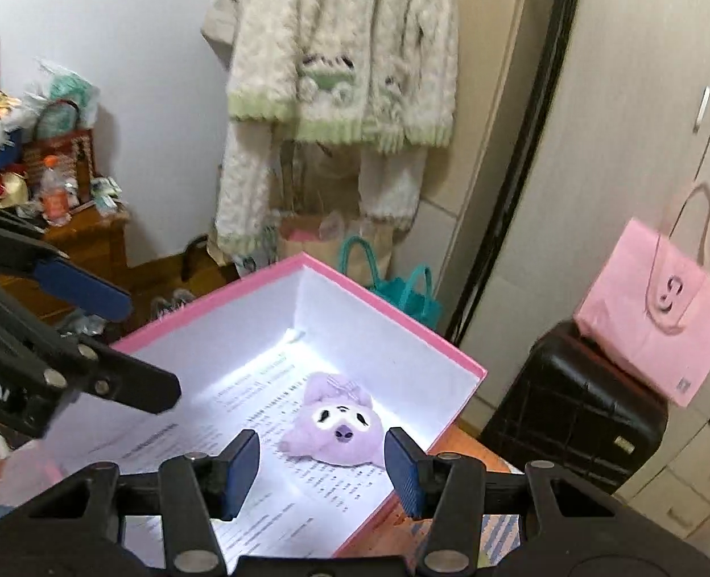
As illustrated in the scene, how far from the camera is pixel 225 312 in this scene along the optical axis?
1.165 ft

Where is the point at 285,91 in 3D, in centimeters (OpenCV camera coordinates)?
(-12.2, -37.7, 73.6)

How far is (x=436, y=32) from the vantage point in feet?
2.787

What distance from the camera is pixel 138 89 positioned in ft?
3.568

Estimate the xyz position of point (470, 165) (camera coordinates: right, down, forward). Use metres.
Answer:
(0.315, -0.337, 1.092)

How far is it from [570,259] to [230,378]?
0.806 meters

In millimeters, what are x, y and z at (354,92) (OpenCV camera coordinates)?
(5, -412, 824)

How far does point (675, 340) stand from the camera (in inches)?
25.79

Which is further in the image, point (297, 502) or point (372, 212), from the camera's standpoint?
point (372, 212)

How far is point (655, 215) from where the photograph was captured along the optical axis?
724 mm

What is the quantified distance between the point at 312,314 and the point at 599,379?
635mm

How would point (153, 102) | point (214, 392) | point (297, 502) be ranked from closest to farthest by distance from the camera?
point (297, 502) → point (214, 392) → point (153, 102)

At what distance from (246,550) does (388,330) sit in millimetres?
217

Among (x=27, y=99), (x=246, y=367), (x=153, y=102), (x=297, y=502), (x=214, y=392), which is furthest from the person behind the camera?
(x=153, y=102)

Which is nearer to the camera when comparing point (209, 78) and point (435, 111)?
point (435, 111)

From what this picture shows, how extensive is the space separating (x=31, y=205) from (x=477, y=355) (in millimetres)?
1247

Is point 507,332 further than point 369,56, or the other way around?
point 507,332

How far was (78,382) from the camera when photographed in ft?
0.368

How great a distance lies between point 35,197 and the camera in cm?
84.5

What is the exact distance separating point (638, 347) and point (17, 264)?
90.9 cm

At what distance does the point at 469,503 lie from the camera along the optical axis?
71mm

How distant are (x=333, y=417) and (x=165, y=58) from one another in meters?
1.256

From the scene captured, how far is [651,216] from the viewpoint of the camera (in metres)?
0.729
